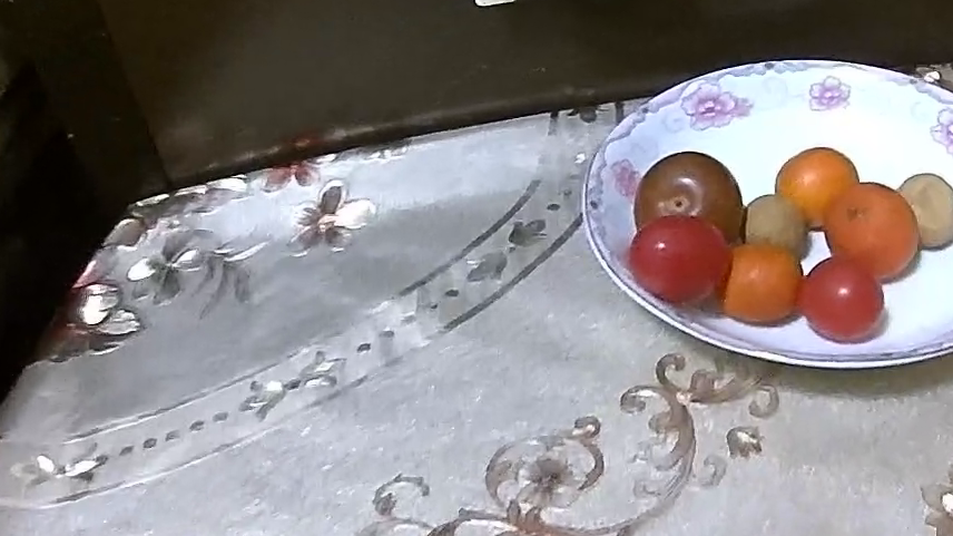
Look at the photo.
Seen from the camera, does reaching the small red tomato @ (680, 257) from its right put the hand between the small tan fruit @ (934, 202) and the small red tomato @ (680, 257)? Yes
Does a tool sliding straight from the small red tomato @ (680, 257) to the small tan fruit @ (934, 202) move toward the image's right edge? Yes
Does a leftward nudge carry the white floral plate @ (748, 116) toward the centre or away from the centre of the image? Toward the centre
